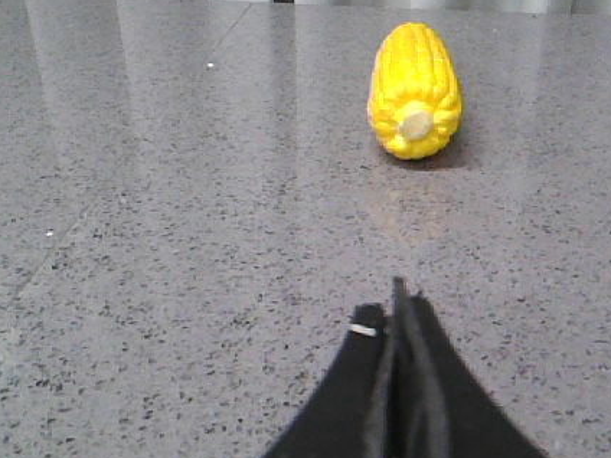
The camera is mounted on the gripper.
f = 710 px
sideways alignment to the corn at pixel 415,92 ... right 1.1 centimeters
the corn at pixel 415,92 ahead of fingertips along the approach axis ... 24.5 centimeters
